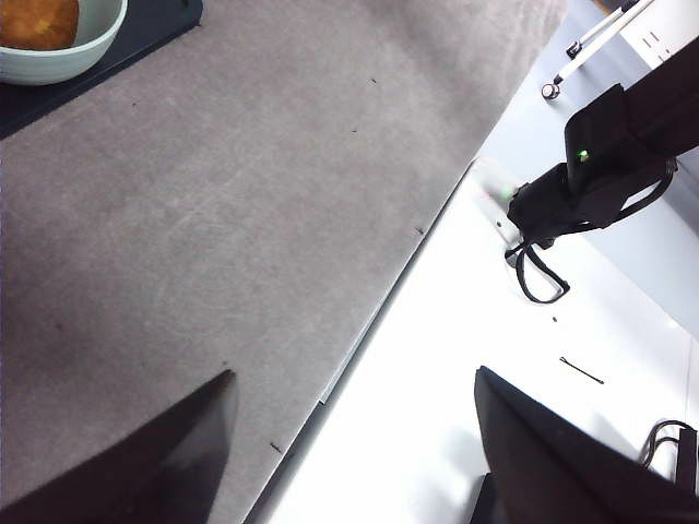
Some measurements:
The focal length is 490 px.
### If I want the fingers aimed exactly at the bowl near (23, 68), how do I shift them without going forward, in mm?
left by 191 millimetres; up by 76 millimetres

### Along the gripper's axis, how far is the bowl near (23, 68) ahead of the jaws, in mm?
~198 millimetres

